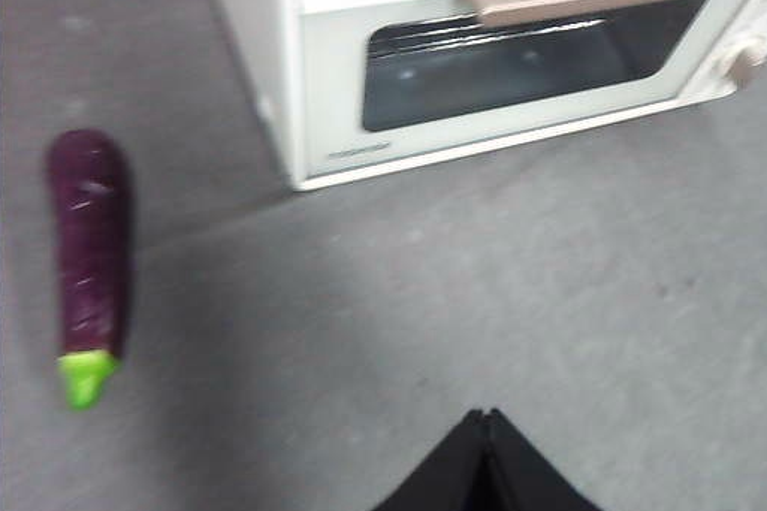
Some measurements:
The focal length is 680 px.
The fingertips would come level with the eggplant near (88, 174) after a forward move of 29 cm.
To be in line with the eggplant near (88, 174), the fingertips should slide 23 cm left.
